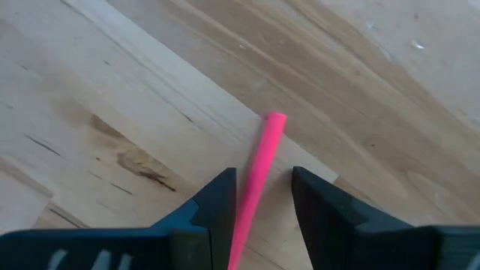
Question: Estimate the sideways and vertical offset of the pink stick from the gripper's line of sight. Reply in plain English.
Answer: The sideways and vertical offset from the gripper's axis to the pink stick is 0.4 cm left and 0.3 cm up.

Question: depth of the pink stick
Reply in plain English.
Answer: Seen from the camera, the pink stick lies at a depth of 10.9 cm.

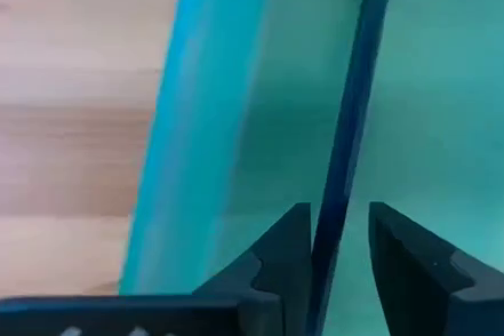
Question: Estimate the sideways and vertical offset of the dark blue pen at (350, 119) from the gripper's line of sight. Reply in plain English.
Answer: The sideways and vertical offset from the gripper's axis to the dark blue pen at (350, 119) is 0.2 cm right and 2.5 cm up.

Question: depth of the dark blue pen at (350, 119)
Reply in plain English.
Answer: Seen from the camera, the dark blue pen at (350, 119) lies at a depth of 11.4 cm.

